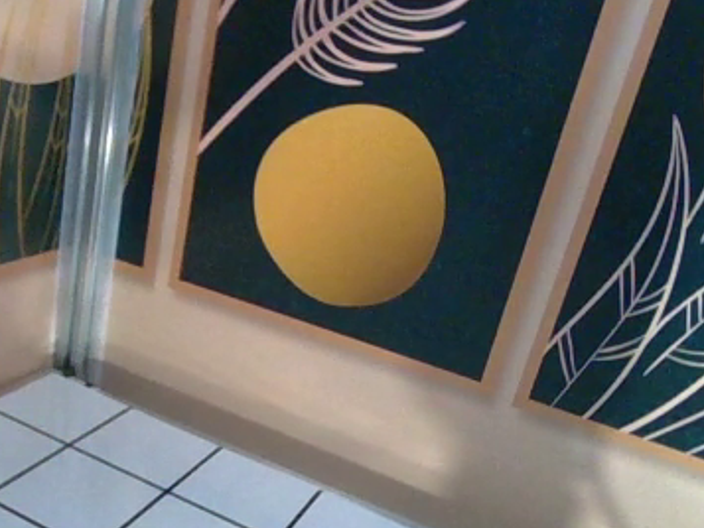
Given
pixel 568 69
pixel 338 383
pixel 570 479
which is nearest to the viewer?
pixel 568 69

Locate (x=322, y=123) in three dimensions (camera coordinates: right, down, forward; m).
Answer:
(-0.027, -0.121, 0.697)

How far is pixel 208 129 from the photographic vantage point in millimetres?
732

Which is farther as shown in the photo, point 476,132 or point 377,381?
point 377,381

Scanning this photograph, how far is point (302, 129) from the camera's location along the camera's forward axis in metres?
0.704

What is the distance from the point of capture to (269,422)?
30.30 inches

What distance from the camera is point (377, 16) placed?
2.183 feet

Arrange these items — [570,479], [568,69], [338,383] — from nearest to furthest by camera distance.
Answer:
[568,69], [570,479], [338,383]

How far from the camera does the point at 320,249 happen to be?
721mm

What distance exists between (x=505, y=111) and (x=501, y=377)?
221 mm

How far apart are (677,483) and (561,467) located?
0.295 ft

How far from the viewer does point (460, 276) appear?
68.5 centimetres

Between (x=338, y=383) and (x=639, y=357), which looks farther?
(x=338, y=383)

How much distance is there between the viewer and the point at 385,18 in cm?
66.3

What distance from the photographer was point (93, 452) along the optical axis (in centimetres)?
63.0

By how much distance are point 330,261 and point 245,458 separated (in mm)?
195

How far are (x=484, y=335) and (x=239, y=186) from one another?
0.854 ft

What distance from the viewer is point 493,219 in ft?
2.191

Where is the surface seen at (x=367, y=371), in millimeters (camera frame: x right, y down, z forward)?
(14, 100, 726)

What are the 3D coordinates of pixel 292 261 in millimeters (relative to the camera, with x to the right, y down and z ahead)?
(-56, -2, 731)

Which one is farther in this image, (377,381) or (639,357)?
(377,381)

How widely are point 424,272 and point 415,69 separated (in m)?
0.168

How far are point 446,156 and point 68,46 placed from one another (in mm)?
351
